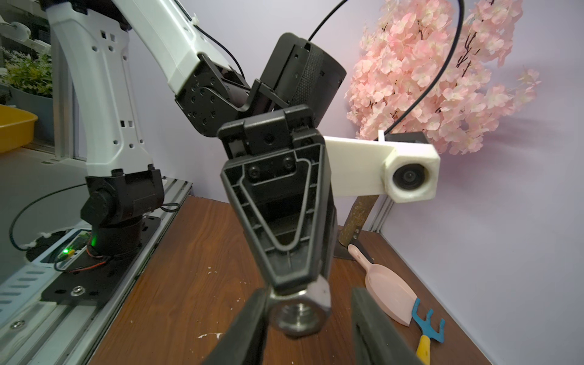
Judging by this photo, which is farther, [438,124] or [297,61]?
[438,124]

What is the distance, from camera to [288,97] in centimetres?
19.4

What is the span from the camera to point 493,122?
0.41 m

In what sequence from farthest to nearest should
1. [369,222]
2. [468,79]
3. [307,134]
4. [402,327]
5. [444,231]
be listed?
1. [369,222]
2. [444,231]
3. [402,327]
4. [468,79]
5. [307,134]

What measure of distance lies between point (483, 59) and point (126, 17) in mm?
586

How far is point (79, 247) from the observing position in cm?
36.1

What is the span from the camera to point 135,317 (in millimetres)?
301

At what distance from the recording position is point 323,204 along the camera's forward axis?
0.12m

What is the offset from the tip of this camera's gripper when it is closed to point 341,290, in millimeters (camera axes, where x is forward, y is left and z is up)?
(399, -90, -189)

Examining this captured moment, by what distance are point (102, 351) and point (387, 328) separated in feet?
1.21

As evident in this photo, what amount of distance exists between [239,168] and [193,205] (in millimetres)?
571

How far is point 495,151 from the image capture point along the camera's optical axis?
54.5cm

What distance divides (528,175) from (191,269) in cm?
77.1

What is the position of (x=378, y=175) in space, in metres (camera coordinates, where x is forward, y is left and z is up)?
(0.157, -0.059, 0.006)

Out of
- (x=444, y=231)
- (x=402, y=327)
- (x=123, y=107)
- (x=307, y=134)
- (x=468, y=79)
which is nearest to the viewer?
(x=307, y=134)

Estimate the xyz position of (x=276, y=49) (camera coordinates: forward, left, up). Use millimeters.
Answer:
(197, 24, 121)

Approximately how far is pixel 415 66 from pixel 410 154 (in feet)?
1.25

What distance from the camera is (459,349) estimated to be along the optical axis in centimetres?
44.0

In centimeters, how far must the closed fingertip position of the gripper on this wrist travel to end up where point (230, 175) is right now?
8.6

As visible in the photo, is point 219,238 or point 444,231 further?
point 444,231

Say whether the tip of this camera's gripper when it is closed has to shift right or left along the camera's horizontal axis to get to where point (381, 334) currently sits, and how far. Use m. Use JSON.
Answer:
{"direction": "right", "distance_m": 0.020}

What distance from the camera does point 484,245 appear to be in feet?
1.74

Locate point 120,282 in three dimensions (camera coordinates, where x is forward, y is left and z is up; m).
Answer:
(0.331, 0.295, -0.149)

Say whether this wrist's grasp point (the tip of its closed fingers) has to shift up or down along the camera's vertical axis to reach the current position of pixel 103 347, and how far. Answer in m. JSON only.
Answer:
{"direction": "down", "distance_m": 0.143}

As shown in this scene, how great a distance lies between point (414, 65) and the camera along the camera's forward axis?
418mm

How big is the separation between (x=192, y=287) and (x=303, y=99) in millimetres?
370

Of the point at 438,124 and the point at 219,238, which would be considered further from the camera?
the point at 219,238
